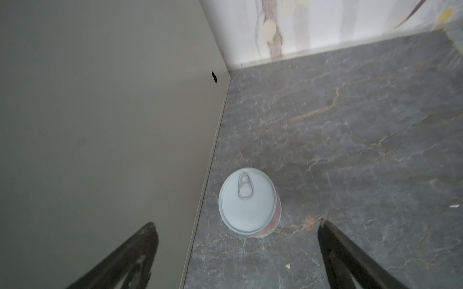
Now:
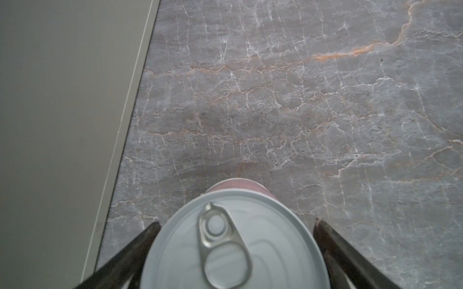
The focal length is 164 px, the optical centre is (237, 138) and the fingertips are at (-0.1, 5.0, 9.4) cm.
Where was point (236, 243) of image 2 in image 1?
[249, 182]
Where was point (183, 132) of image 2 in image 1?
[234, 160]
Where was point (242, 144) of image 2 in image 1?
[260, 161]
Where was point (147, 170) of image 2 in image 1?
[219, 177]
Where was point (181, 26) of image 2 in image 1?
[232, 118]
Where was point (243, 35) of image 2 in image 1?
[258, 117]
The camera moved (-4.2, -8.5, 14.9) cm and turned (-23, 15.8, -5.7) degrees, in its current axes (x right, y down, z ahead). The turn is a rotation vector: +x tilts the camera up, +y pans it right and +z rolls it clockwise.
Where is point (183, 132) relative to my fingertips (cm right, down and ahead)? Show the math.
Same point in image 1: (234, 160)
Lens distortion: small, but non-square pixels can throw off triangulation
Depth by eye ≈ 13.9 cm
Right of the camera = (x - centre x) · depth / focal length = (183 - 237) · 13.9 / 164 = -4.6 cm
Down from the camera = (y - centre y) · depth / focal length = (132 - 138) · 13.9 / 164 = -0.5 cm
From the fingertips = (right, down, depth) - fingertips = (-4.6, -0.5, 13.9) - (-0.1, 5.0, 9.4) = (-4.5, -5.5, 4.5) cm
Between the fingers? no
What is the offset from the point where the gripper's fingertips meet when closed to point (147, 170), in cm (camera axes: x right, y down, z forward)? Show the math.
Same point in image 1: (219, 177)
Lens distortion: small
Corrected for the turn = (219, 177) rotated by (23, -15.8, 5.7) degrees = (170, 106)
Parallax in y = 106 - 170 = -64 px
Pixels from centre = 106 - 138 = -32 px
Depth = (focal length · move down - pixels from centre · move ahead) / parallax = (164 · (-8.5) - (-32) · 14.9) / (-64) = (-1394 - (-476.8)) / (-64) = -917.2 / (-64) = 14.3 cm
Right of the camera ≈ -7.9 cm
Down from the camera ≈ 2.6 cm
From the fingertips = (right, down, depth) - fingertips = (-7.9, 2.6, 14.3) - (-0.1, 5.0, 9.4) = (-7.8, -2.4, 4.9) cm
Between the fingers? no
